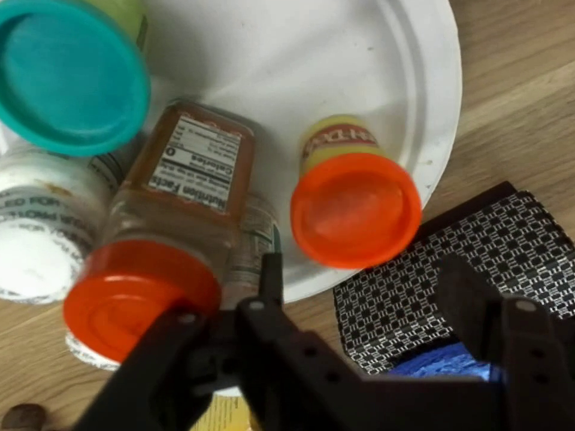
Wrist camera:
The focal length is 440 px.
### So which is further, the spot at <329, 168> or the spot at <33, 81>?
the spot at <329, 168>

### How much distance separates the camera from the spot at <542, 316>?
approx. 0.119m

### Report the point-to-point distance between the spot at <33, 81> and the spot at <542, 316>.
approx. 0.163m

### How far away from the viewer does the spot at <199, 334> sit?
approx. 0.109m

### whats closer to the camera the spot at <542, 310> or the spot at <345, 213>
the spot at <542, 310>

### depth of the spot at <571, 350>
approx. 0.114m

